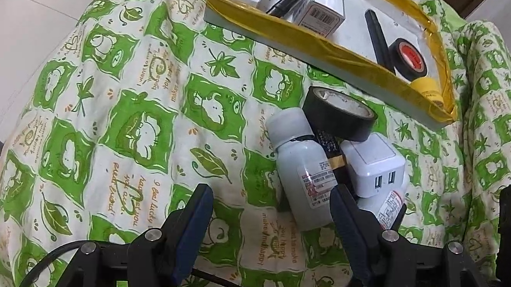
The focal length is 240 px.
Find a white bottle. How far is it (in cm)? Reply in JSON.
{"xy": [304, 167], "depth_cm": 13.9}
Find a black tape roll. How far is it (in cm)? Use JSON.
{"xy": [331, 111], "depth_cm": 15.5}
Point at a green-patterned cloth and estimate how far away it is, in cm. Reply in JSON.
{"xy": [151, 102], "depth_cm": 12.9}
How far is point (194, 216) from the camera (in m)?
0.087
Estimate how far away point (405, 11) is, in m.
0.294
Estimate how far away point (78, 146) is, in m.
0.102
